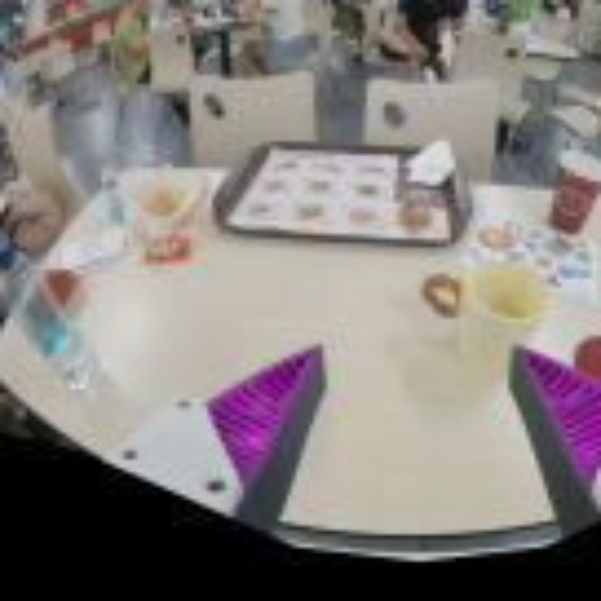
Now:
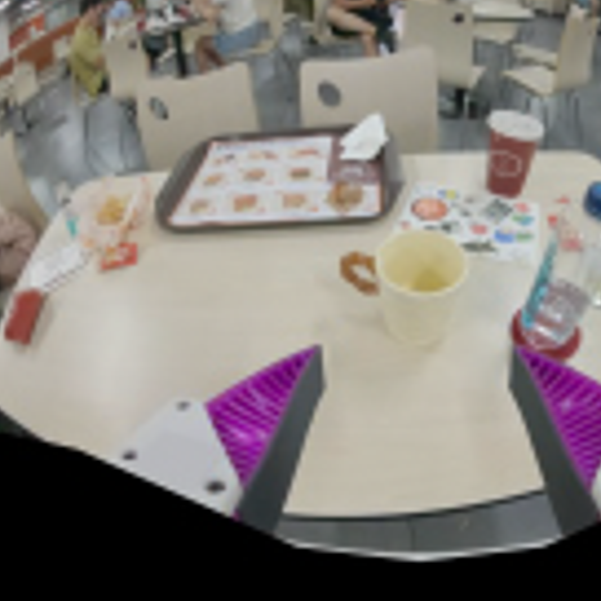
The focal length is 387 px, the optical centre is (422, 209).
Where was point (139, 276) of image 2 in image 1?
[190, 272]
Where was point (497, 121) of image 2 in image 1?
[567, 160]
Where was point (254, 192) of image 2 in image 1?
[319, 203]
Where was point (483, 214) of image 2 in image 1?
[547, 249]
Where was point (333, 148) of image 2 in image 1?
[399, 169]
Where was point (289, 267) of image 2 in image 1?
[358, 282]
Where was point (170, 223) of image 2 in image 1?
[227, 223]
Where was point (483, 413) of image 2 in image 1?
hidden
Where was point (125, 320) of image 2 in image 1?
[173, 317]
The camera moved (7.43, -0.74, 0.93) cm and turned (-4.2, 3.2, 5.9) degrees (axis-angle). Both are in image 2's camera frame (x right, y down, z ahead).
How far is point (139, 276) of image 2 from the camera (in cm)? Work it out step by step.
Match in image 1: (190, 272)
Lens distortion: too large to triangulate
Depth by eye ≈ 45.0 cm
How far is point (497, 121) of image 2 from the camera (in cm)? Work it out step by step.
Match in image 1: (567, 160)
Lens distortion: too large to triangulate
Depth by eye ≈ 58.9 cm
